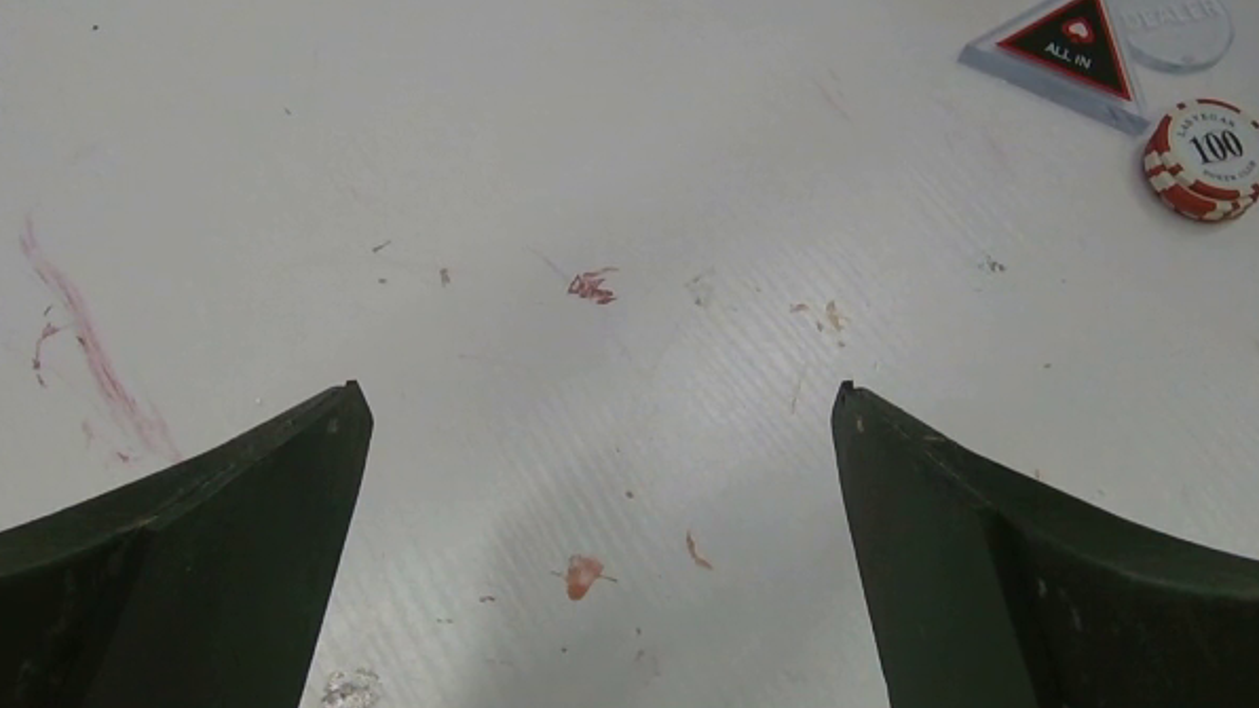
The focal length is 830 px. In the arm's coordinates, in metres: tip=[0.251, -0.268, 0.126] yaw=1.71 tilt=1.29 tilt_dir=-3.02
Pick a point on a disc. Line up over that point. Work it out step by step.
Disc: pixel (1215, 148)
Where the gripper would land: (597, 516)
Error right in the picture ≈ 0.214 m
Error up in the picture ≈ 0.121 m
Picture right, in the arm's axes = (cos(yaw), sin(yaw)) = (cos(1.71), sin(1.71)) = (-0.139, 0.990)
Picture up, in the arm's axes = (-sin(yaw), cos(yaw)) = (-0.990, -0.139)
Move = error right × picture right + error up × picture up = 0.214 × (-0.139, 0.990) + 0.121 × (-0.990, -0.139) = (-0.150, 0.195) m
Goal = tip + move = (0.251, -0.268) + (-0.150, 0.195) = (0.101, -0.073) m
Distance to move = √((-0.150)² + 0.195²) = 0.246 m
Lined up before the move (within 0.02 m)? 0.246 ≥ 0.02, so no
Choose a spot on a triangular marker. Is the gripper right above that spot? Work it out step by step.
Triangular marker: pixel (1061, 51)
Where the gripper would land: (597, 516)
Error right in the picture ≈ 0.172 m
Error up in the picture ≈ 0.169 m
Picture right, in the arm's axes = (cos(yaw), sin(yaw)) = (cos(1.71), sin(1.71)) = (-0.139, 0.990)
Picture up, in the arm's axes = (-sin(yaw), cos(yaw)) = (-0.990, -0.139)
Move = error right × picture right + error up × picture up = 0.172 × (-0.139, 0.990) + 0.169 × (-0.990, -0.139) = (-0.191, 0.147) m
Goal = tip + move = (0.251, -0.268) + (-0.191, 0.147) = (0.060, -0.121) m
Distance to move = √((-0.191)² + 0.147²) = 0.241 m
Lined up (within 0.02 m)? 0.241 ≥ 0.02, so no
